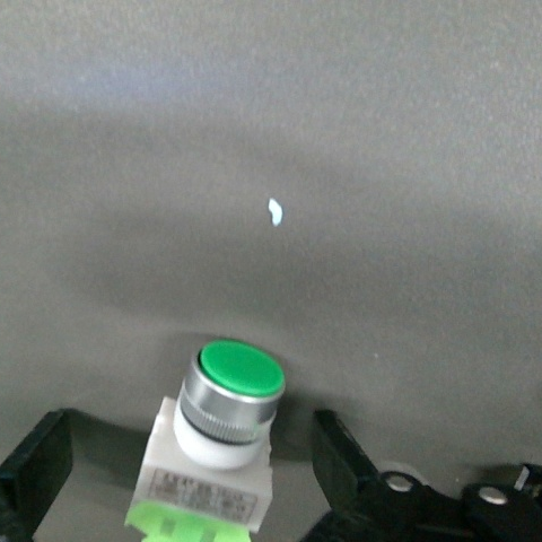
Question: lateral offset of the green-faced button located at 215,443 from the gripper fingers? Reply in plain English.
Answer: Maybe 0.9 centimetres to the right.

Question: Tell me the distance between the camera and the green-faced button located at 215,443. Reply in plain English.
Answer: Roughly 11.7 centimetres from the viewpoint.

